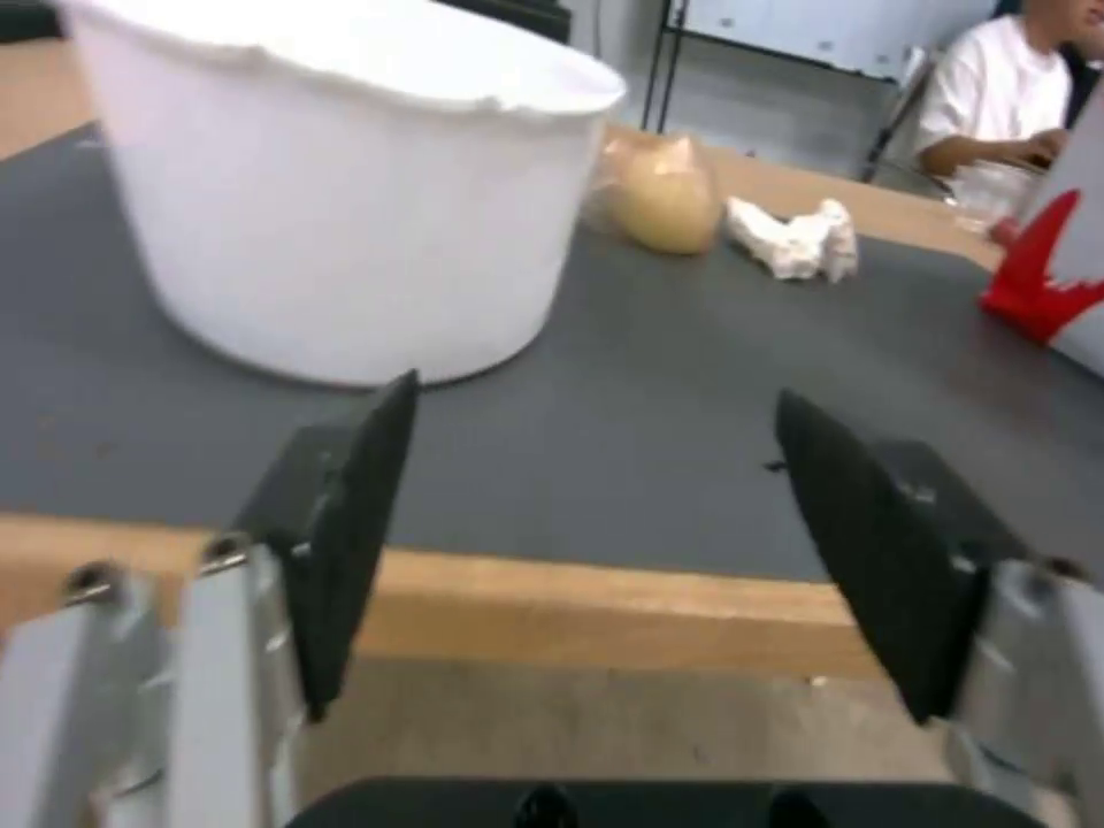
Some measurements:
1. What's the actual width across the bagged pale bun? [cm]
Roughly 7.8 cm.
